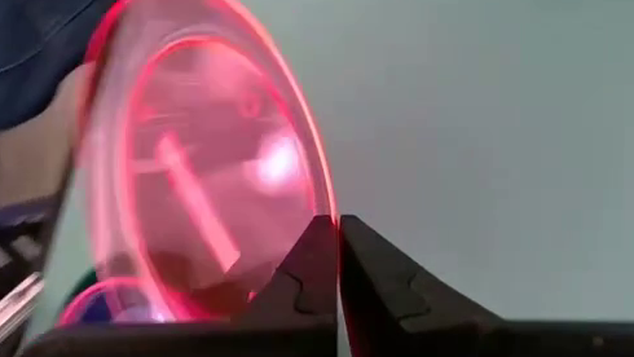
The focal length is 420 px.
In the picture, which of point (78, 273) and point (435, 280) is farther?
point (78, 273)

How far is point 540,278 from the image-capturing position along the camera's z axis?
0.684ft

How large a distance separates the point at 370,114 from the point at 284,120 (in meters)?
0.128

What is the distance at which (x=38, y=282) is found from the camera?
35.2 centimetres

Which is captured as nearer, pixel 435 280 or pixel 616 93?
pixel 435 280

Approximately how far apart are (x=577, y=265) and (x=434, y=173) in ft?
0.253

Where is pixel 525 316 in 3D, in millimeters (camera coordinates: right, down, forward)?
(102, 67, 212)

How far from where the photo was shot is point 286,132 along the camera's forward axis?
11.8 centimetres

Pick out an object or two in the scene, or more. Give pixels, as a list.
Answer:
- see-through pink plate (207, 162)

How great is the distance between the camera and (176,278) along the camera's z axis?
0.423ft

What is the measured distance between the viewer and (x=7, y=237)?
0.500 metres

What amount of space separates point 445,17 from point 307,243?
0.589ft

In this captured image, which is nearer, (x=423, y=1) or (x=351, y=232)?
(x=351, y=232)

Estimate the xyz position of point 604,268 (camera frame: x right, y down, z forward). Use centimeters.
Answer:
(13.1, 4.1, 19.9)

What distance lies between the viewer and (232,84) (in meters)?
0.119

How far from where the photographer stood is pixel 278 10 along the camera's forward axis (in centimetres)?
25.6

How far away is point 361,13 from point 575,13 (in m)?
0.103

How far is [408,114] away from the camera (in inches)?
9.04
